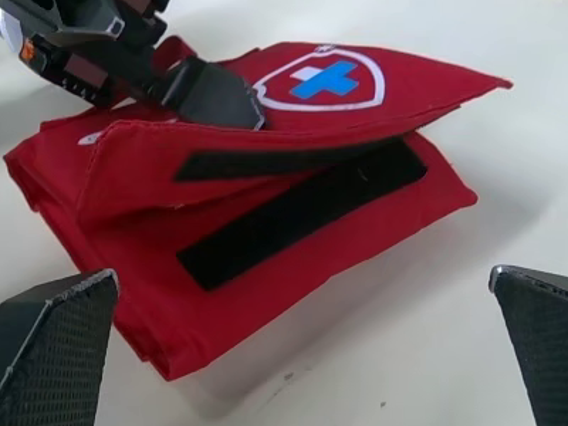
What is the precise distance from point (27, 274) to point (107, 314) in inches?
7.77

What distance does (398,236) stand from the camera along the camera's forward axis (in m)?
0.242

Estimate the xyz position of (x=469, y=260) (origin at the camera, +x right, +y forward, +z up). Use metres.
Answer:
(0.089, 0.273, -0.023)

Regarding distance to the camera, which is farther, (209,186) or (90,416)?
(209,186)

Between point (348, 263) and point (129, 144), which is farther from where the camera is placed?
point (348, 263)

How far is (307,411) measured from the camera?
0.216 m

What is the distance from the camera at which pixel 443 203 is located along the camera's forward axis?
0.257 m

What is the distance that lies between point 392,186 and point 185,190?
3.95 inches

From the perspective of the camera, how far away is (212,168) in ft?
0.641

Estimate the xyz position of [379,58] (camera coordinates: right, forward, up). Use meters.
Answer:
(0.045, 0.272, 0.072)

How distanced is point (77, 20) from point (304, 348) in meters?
0.157

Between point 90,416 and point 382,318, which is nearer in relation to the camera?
point 90,416

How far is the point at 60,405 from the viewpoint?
0.230ft

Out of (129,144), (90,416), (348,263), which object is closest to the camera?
(90,416)

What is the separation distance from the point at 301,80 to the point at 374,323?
0.114 meters

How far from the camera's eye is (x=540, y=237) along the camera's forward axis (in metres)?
0.284

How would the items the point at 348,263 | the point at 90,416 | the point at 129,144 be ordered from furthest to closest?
1. the point at 348,263
2. the point at 129,144
3. the point at 90,416

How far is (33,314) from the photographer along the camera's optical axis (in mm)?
71

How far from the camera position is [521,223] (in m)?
0.292

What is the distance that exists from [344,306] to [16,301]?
192mm

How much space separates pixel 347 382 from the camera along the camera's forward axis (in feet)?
0.736

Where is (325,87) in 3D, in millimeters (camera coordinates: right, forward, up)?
(18, 253, 55)

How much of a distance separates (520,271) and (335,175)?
6.29 inches
